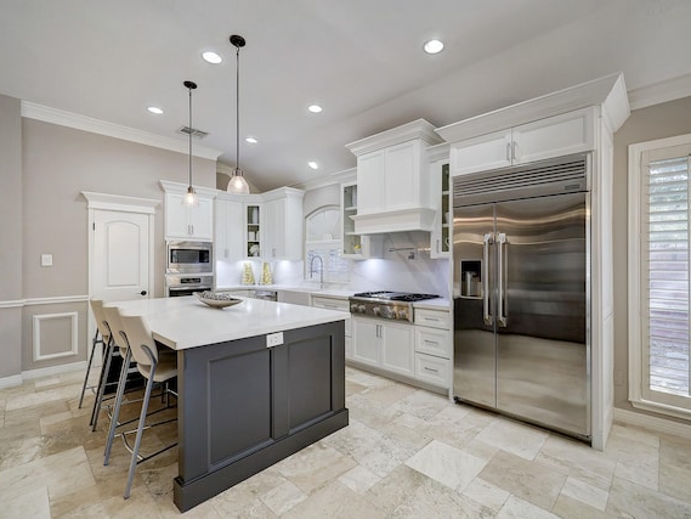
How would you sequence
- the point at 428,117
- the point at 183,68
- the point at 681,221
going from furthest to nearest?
the point at 428,117, the point at 183,68, the point at 681,221

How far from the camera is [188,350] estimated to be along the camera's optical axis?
1873mm

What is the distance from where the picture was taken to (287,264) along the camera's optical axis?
245 inches

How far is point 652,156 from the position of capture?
261 cm

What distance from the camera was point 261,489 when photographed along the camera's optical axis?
201 cm

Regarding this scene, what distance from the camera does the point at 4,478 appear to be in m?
2.14

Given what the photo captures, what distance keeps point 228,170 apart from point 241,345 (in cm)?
483

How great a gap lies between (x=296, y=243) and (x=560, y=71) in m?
4.21

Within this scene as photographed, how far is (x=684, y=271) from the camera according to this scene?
8.12 ft

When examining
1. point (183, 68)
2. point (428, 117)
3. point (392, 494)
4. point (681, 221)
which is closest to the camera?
point (392, 494)

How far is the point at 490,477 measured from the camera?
2087 mm

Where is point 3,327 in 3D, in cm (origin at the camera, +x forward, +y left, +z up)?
(368, 364, -72)

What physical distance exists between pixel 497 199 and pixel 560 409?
169 cm

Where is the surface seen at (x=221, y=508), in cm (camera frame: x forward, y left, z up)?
(186, 68, -136)

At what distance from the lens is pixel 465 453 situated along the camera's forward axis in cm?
234

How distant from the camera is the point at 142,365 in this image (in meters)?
2.25

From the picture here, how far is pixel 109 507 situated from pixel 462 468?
6.79 ft

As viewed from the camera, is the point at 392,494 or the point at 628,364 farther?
the point at 628,364

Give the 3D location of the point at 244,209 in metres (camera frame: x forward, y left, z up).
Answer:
(6.07, 1.80, 0.89)

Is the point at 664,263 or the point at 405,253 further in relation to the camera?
the point at 405,253

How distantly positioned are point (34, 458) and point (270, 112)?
3727 millimetres

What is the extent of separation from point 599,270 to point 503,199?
0.86 metres

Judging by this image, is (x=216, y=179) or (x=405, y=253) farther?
(x=216, y=179)
